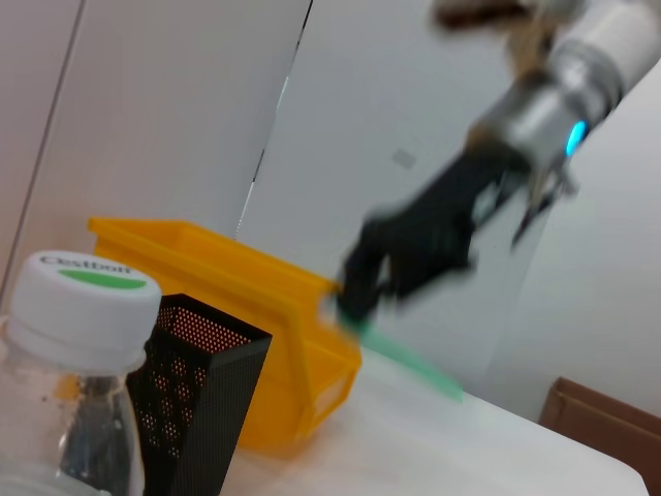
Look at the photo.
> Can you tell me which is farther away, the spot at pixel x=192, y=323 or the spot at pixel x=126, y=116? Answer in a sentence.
My answer is the spot at pixel x=126, y=116.
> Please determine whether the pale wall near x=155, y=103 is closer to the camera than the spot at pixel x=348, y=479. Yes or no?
no
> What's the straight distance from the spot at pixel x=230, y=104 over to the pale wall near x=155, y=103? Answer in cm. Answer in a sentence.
My estimate is 14.8 centimetres.
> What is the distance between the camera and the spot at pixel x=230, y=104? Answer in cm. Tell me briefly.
77.5 centimetres or so.
